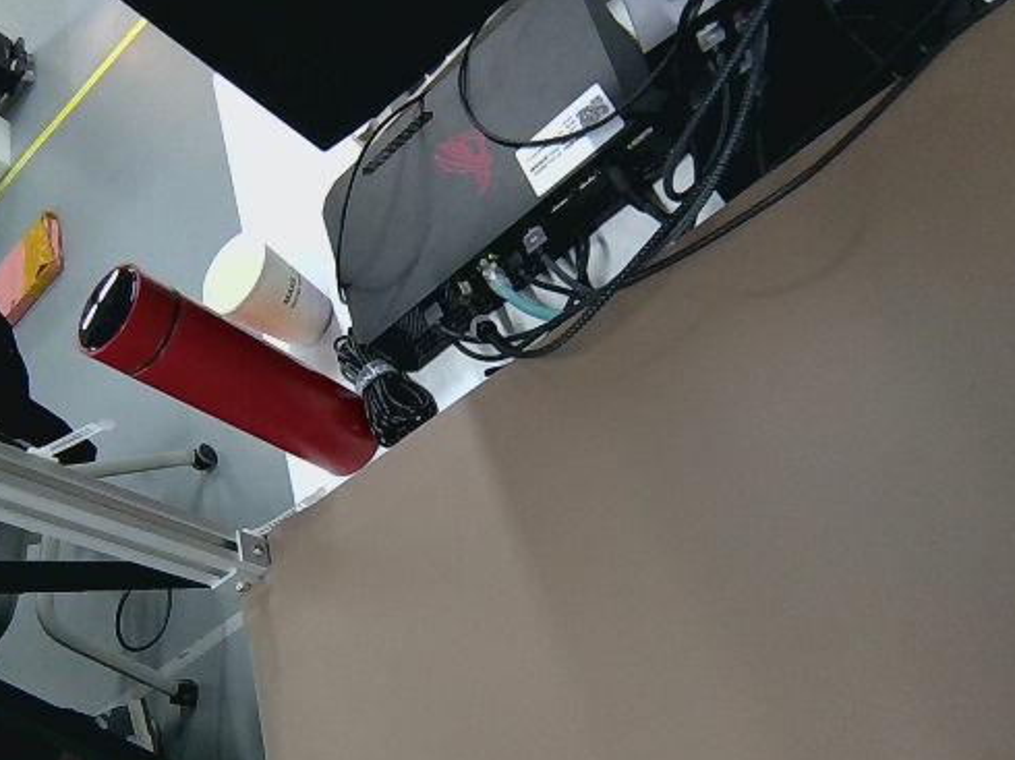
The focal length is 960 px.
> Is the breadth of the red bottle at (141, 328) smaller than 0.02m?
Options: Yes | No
No
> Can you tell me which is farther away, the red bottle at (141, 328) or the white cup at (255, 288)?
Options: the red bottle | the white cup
the white cup
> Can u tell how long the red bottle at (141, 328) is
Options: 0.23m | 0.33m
0.23m
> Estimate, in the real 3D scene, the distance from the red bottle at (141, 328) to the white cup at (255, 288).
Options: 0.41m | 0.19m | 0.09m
0.19m
